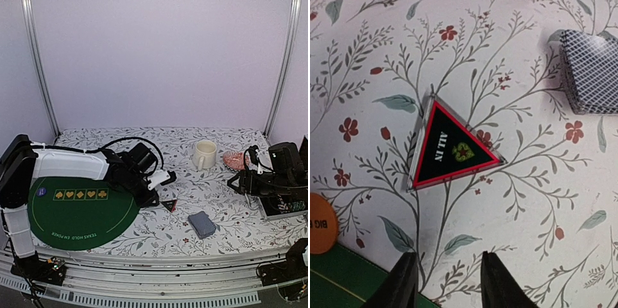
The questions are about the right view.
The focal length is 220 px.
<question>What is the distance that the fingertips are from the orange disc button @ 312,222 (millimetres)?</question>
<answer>114</answer>
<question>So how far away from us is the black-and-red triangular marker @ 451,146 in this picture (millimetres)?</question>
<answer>142</answer>
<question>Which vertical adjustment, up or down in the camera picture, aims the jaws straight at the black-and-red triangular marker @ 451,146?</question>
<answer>up</answer>
